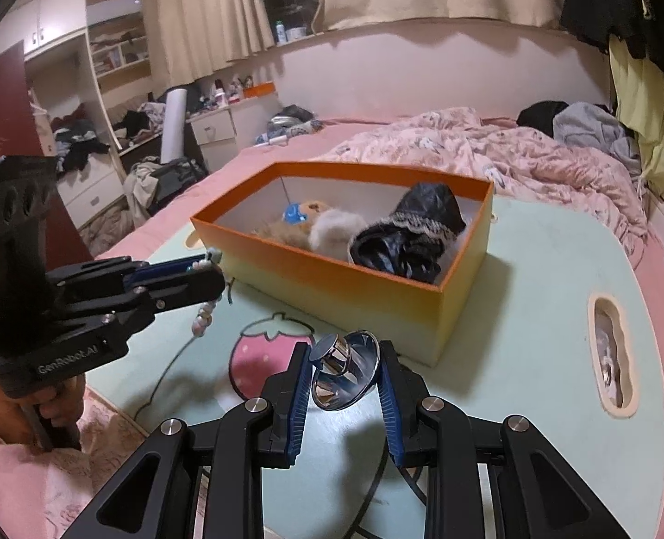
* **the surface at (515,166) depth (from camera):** 27 inches
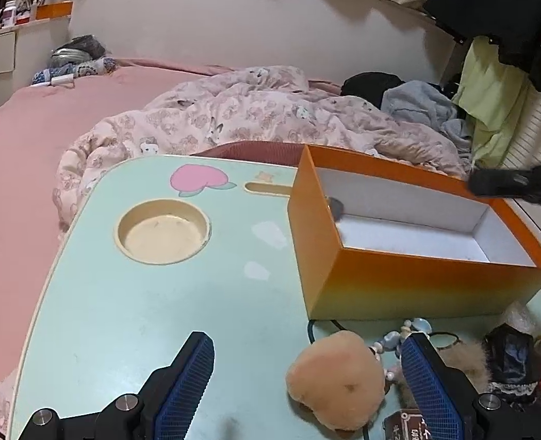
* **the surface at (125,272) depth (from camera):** 8 inches
